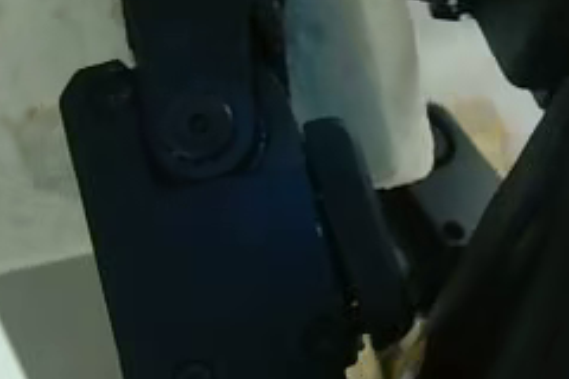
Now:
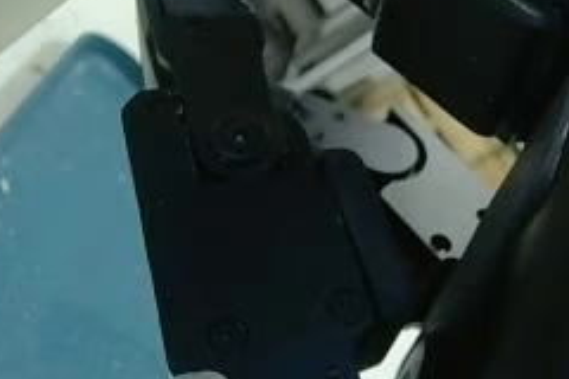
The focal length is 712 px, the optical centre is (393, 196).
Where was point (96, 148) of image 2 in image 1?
out of view
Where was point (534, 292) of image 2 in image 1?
on the gripper
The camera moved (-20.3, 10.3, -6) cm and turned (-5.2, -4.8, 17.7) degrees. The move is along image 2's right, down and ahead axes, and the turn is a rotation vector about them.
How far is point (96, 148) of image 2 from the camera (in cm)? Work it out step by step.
Same point in image 1: out of view, so can't triangulate
Estimated depth ≈ 31.5 cm
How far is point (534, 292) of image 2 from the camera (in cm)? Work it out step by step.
Same point in image 1: it moves with the camera, so can't triangulate
Estimated depth ≈ 5.9 cm
